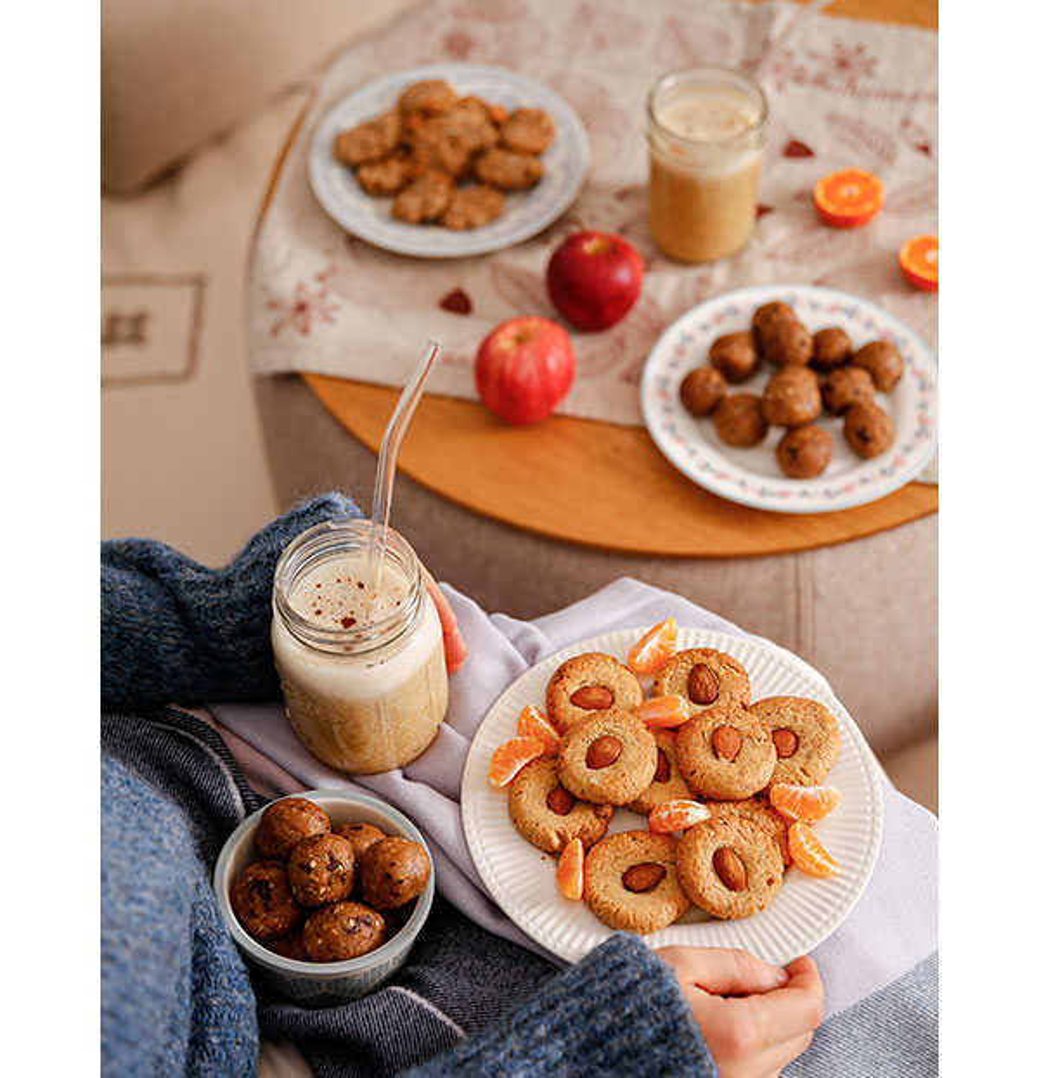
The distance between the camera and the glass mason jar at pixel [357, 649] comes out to 102 cm.
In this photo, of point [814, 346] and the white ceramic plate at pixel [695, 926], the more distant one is point [814, 346].
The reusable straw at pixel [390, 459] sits 102 cm from the camera.
